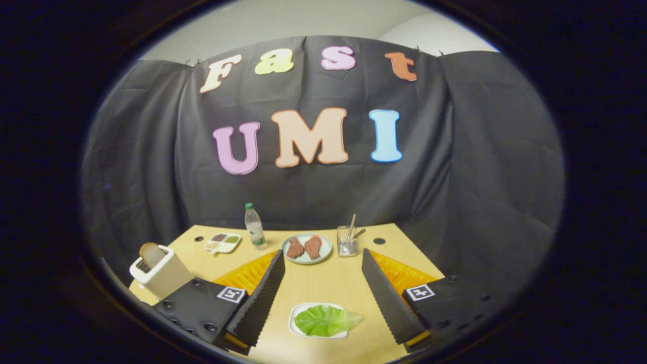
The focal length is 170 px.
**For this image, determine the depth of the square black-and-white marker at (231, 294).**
5.8 cm

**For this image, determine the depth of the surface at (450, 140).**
68.4 cm

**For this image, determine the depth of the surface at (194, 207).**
78.0 cm

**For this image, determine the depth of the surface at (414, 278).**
8.4 cm

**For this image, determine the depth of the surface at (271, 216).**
86.0 cm

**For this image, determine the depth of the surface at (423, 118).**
68.1 cm

